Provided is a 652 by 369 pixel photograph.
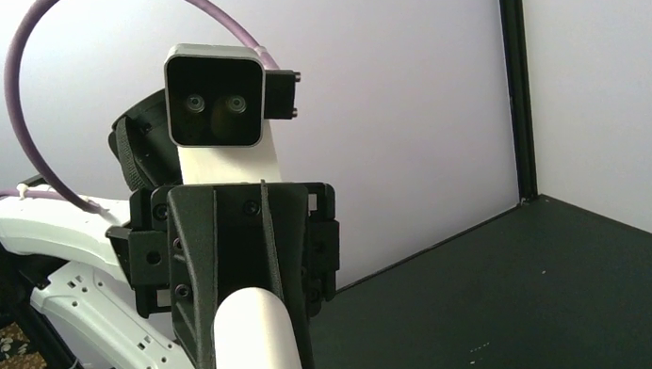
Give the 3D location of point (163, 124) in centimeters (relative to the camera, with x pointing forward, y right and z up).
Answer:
(24.4, -9.7, 3.6)

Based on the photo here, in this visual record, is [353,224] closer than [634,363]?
No

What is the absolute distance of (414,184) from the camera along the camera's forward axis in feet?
2.794

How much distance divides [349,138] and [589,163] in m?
0.456

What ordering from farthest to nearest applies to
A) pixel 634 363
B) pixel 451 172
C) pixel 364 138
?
pixel 451 172 > pixel 364 138 > pixel 634 363

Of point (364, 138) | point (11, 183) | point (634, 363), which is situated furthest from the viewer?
point (364, 138)

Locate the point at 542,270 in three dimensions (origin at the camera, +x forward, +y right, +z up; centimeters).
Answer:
(68.5, 36.5, -14.6)

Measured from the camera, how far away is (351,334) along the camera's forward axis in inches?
26.36

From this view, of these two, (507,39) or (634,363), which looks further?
(507,39)

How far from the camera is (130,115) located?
246mm

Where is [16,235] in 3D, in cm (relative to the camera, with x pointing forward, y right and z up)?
(39.0, -30.4, -5.0)

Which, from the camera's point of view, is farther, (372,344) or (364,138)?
(364,138)

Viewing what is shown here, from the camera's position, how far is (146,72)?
631 millimetres

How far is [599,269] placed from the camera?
0.649 m

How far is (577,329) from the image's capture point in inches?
21.99

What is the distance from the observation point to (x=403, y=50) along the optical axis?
76.6cm

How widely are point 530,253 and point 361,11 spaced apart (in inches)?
20.69

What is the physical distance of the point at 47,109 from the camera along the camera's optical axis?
60.0 cm

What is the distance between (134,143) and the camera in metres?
0.242

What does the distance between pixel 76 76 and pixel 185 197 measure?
0.566 m

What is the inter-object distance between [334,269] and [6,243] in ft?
1.224

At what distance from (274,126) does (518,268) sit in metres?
0.492

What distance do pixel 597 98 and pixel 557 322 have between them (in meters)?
0.398
